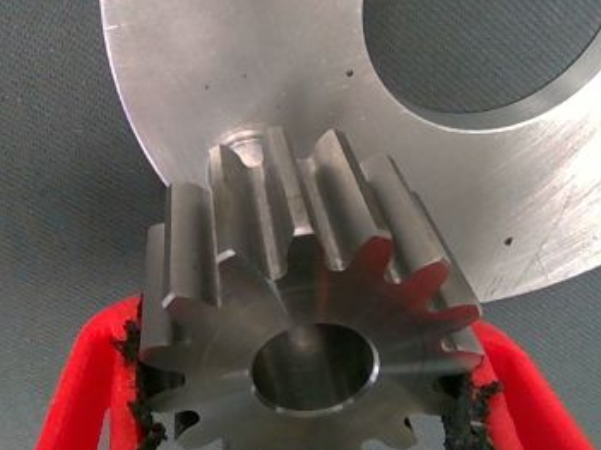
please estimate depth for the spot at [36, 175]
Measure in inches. Roughly 4.9 in.
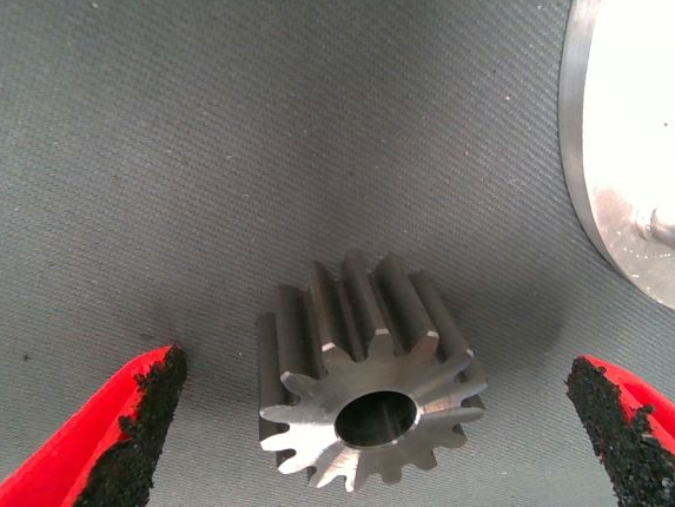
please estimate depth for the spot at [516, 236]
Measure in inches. Roughly 3.8 in.
